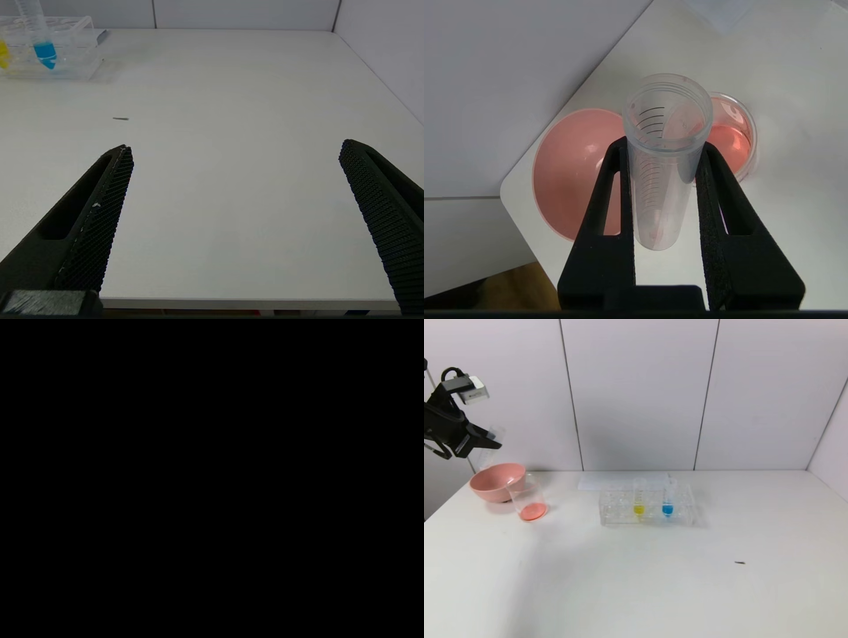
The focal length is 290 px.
The red tube at pixel (662, 163) is at a depth of 11 cm.
The point at (489, 136) is at a depth of 37 cm.
The point at (427, 147) is at a depth of 32 cm.
The point at (468, 166) is at a depth of 38 cm.
The point at (742, 109) is at a depth of 23 cm.
The point at (838, 274) is at a depth of 28 cm.
From the point at (427, 147) to the red tube at pixel (662, 163) it is 32 cm.
